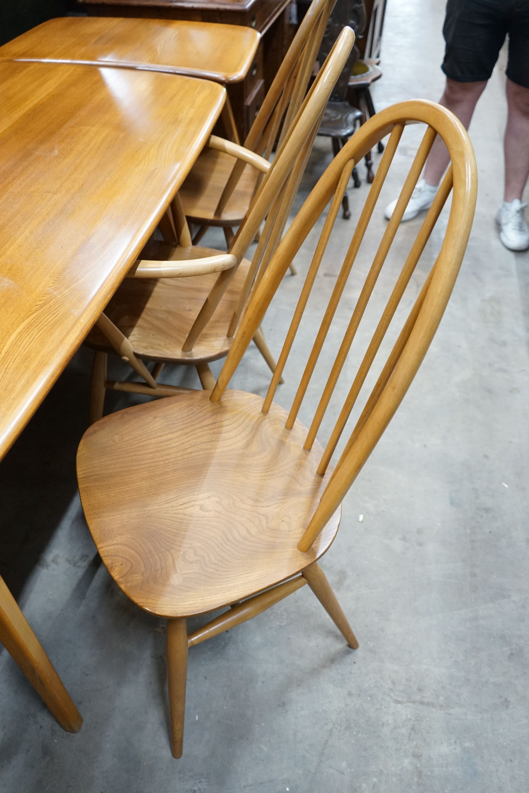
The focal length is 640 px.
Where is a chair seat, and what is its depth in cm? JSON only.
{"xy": [200, 500], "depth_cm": 103.7}
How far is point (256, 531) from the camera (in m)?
1.002
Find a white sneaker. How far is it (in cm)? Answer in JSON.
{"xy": [415, 201], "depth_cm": 237.3}
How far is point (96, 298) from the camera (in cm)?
94.1
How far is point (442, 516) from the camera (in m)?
1.521
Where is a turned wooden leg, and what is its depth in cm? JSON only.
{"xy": [177, 680], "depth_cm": 108.0}
